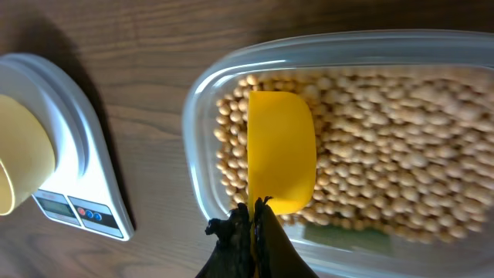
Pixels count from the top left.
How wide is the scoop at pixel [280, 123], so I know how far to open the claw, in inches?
Close to 1.3in.
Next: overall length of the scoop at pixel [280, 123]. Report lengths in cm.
5.9cm or so.
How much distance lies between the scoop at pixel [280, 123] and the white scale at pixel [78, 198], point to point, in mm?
Roughly 286mm in a straight line.
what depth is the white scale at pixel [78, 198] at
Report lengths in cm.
Maybe 29.3cm.
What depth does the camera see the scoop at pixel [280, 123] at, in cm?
That's 11.9cm.
